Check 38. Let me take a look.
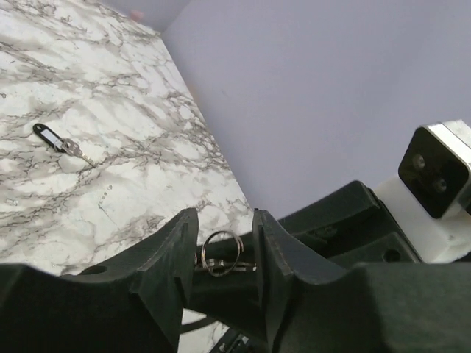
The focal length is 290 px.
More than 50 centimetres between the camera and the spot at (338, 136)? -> yes
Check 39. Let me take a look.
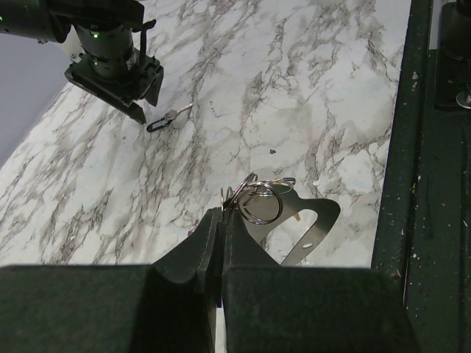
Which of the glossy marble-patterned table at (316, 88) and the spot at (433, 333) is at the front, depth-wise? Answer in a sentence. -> I'd say the spot at (433, 333).
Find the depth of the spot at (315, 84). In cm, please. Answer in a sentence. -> The spot at (315, 84) sits about 42.7 centimetres away.
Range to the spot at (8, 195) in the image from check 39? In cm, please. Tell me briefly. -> Roughly 53.4 centimetres from the viewpoint.
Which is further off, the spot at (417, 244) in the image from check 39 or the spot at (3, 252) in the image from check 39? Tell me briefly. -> The spot at (3, 252) in the image from check 39.
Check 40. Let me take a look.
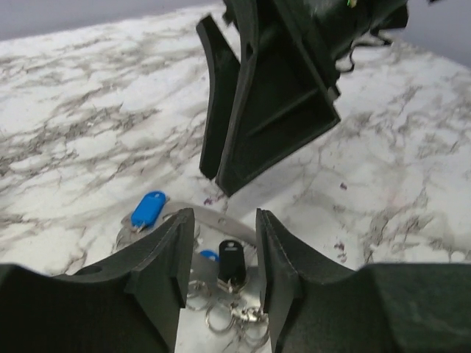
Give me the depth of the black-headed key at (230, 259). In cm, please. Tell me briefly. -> Maybe 24.5 centimetres.
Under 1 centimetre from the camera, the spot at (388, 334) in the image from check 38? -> no
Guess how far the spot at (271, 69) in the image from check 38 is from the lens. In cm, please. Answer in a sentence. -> Its depth is about 70.0 centimetres.
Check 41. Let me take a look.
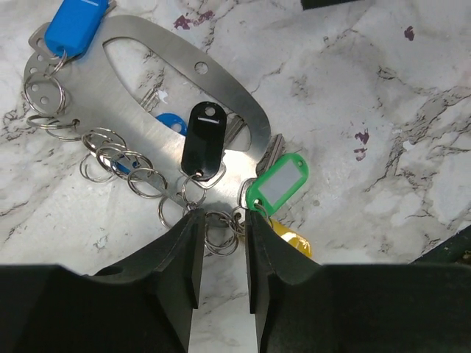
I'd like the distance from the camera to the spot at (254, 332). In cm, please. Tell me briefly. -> Roughly 18.3 centimetres from the viewpoint.
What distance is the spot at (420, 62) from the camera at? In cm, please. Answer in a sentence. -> It's 19.6 centimetres away.
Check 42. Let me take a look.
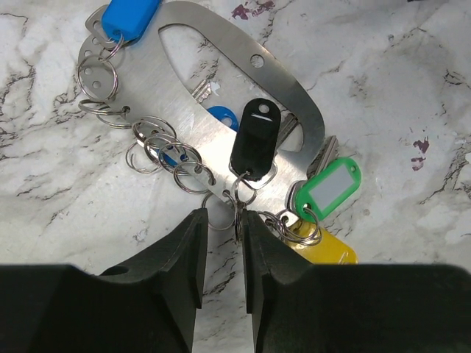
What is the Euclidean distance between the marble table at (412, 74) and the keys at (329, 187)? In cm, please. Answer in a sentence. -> I get 8.9 centimetres.
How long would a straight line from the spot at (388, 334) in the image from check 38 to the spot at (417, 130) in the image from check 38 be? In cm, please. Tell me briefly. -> Roughly 15.9 centimetres in a straight line.
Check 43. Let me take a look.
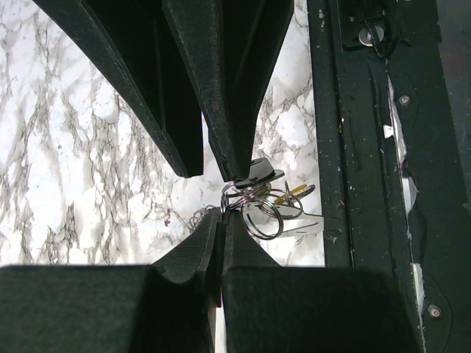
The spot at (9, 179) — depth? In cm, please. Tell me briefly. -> Close to 49.8 centimetres.
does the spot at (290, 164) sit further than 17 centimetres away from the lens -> yes
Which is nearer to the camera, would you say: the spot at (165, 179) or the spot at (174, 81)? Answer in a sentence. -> The spot at (174, 81) is the nearer one.
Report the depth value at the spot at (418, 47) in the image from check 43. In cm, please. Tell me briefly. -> About 35.6 centimetres.
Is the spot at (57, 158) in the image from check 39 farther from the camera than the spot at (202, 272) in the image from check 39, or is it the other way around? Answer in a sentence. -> The spot at (57, 158) in the image from check 39 is deeper.
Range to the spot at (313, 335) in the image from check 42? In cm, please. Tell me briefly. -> About 3.0 centimetres.
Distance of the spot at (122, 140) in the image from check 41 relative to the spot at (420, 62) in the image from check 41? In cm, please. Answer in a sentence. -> It's about 20.2 centimetres.
